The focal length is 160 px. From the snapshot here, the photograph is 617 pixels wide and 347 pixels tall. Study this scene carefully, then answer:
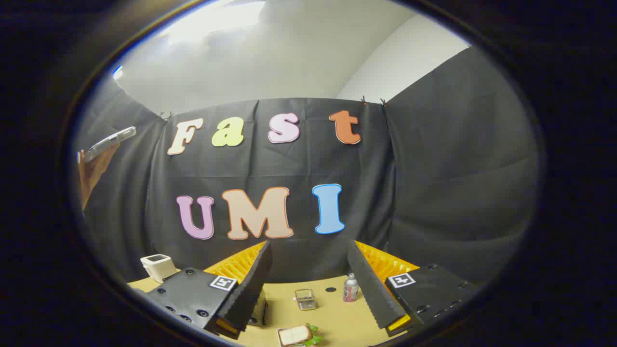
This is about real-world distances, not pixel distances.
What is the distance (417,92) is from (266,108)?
1067 millimetres

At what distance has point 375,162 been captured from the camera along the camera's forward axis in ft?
3.13

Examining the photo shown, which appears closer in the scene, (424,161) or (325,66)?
(424,161)

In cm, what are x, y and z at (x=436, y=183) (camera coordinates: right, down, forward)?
(63.6, 2.1, 63.0)

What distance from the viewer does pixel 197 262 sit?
0.70 metres

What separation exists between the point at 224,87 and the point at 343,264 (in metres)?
3.25

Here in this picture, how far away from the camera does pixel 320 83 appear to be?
87.99 inches

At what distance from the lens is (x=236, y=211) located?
0.82m

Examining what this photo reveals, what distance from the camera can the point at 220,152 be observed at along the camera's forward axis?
902mm

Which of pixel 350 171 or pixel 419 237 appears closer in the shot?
pixel 419 237

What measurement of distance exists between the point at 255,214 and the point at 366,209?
2.099ft

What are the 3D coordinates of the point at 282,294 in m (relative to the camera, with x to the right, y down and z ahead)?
(-0.166, 0.722, 0.630)

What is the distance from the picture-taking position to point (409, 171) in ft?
2.76

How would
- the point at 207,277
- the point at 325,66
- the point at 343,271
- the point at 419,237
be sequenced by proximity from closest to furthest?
the point at 207,277 < the point at 419,237 < the point at 343,271 < the point at 325,66

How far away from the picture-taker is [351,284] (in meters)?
0.48

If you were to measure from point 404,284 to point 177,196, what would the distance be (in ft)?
4.05

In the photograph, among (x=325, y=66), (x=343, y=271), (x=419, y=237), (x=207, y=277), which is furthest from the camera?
(x=325, y=66)

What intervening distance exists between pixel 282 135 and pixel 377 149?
2.077 feet

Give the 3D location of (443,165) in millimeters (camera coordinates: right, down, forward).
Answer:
(660, -85, 590)

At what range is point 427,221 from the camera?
64.4 cm

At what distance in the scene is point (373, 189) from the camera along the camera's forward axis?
2.971 feet

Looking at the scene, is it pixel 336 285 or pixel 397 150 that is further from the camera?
pixel 397 150

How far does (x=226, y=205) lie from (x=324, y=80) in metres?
2.59
